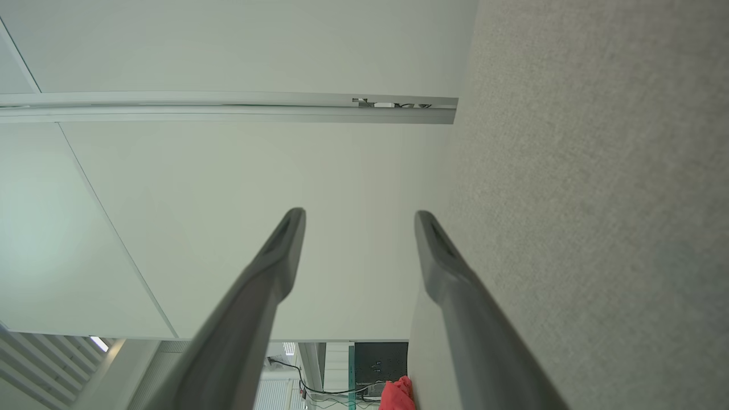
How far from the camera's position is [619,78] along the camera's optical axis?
0.442 feet

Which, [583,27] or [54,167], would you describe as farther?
[54,167]

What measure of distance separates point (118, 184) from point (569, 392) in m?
1.042

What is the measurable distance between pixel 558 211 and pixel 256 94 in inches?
25.67

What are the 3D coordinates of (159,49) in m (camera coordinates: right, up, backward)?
(-0.439, 0.328, -0.587)

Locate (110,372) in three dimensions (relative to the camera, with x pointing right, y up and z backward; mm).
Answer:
(-2625, -1776, -2748)

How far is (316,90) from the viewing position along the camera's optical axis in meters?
0.644

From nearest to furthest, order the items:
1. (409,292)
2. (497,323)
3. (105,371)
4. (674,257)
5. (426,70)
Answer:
(497,323)
(674,257)
(426,70)
(409,292)
(105,371)

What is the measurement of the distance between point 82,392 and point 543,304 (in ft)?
12.927

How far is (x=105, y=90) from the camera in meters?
0.635

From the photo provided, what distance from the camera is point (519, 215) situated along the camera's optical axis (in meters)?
0.213

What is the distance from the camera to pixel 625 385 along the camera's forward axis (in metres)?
0.131

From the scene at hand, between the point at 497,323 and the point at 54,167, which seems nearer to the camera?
the point at 497,323

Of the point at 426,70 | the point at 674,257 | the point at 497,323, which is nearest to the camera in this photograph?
the point at 497,323

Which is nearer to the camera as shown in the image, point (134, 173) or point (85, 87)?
point (85, 87)

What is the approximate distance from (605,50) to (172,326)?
4.916ft

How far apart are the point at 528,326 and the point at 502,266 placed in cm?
5.1

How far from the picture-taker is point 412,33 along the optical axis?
0.580m

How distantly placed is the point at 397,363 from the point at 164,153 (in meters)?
2.308

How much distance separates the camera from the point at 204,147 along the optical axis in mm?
716

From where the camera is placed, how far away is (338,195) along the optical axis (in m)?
0.811

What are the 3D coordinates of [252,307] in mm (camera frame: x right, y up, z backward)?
(-28, -27, -69)

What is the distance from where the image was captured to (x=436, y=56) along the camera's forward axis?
0.609 metres
